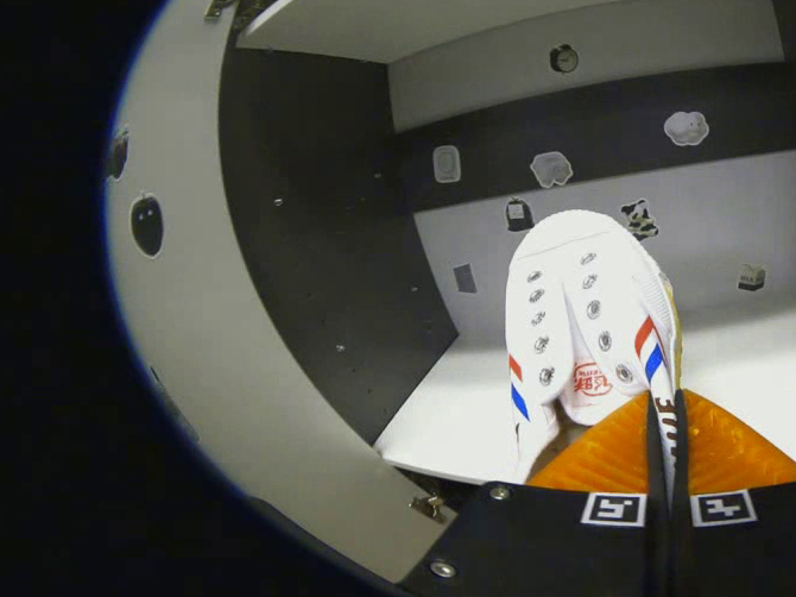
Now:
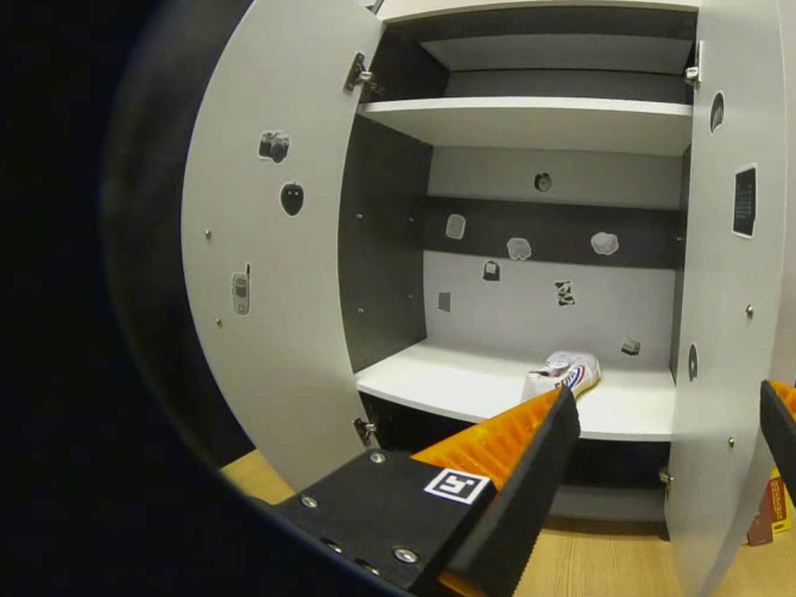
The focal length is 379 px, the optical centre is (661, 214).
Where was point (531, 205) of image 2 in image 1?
[554, 97]
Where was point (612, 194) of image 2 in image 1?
[679, 54]
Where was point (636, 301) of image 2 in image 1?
[750, 207]
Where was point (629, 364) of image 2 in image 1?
[752, 306]
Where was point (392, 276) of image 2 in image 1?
[373, 270]
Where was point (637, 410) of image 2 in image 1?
out of view
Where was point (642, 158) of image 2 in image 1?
out of view
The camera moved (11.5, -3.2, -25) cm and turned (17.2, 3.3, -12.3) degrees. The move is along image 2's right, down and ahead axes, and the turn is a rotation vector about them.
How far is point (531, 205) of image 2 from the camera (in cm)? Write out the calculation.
In image 1: (554, 97)
Lens distortion: too large to triangulate
Depth ≈ 67.9 cm
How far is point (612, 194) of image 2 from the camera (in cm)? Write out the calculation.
In image 1: (679, 54)
Lens distortion: too large to triangulate
Depth ≈ 69.9 cm
